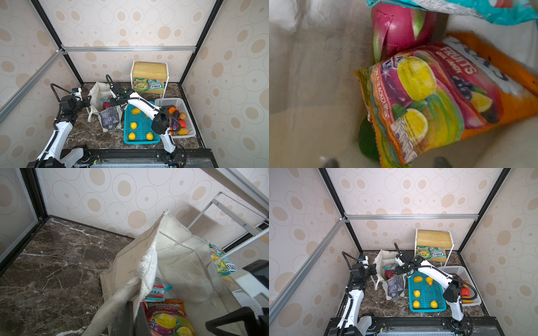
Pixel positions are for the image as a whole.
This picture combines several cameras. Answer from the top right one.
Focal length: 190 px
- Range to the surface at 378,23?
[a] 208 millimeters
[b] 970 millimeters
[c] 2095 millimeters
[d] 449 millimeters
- a
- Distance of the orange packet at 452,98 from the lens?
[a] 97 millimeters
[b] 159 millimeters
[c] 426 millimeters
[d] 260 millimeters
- b
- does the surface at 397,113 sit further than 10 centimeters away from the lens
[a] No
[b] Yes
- b
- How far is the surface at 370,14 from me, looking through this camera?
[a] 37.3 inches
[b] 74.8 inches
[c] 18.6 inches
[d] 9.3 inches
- d
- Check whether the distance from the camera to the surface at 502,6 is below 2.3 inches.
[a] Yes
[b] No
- b
